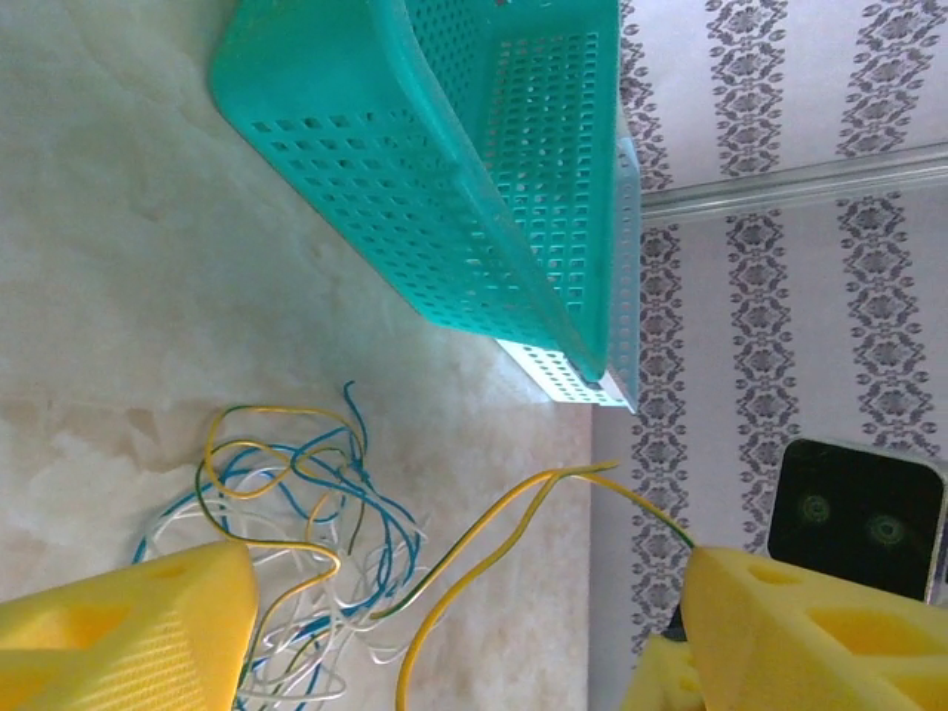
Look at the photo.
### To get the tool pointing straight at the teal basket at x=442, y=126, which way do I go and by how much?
0.8 cm left and 5.9 cm up

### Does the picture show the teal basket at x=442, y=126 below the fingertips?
no

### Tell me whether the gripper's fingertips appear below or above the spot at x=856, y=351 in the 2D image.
below

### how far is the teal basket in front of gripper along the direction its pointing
11.1 cm

